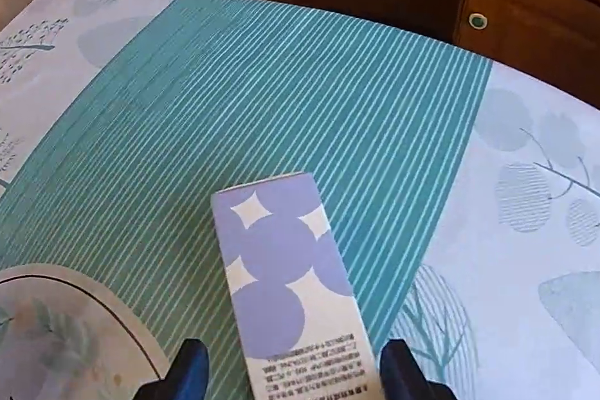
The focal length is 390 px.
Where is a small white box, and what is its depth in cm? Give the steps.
Location: (312, 372)
Opposite edges: (239, 337), (356, 305)
Span in the image = √((356 − 239)² + (337 − 305)²) = 121 px
Physical span ≈ 3.5 cm
Distance = focal length × physical span ÷ span in the image = 390 × 3.5 ÷ 121 = 11.3 cm
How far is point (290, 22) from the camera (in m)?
0.218
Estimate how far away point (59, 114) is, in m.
0.214
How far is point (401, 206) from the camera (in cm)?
16.1
